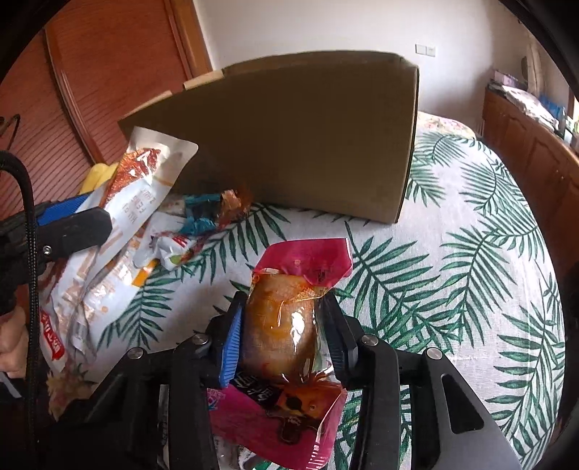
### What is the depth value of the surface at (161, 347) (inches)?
around 5.2 in

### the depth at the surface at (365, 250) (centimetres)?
around 15.7 cm

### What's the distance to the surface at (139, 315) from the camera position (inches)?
around 6.0 in

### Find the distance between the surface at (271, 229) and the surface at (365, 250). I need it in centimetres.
around 7.9 cm

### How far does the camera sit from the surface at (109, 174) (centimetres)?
around 54.7 cm

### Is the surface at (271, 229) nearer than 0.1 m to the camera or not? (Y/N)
N

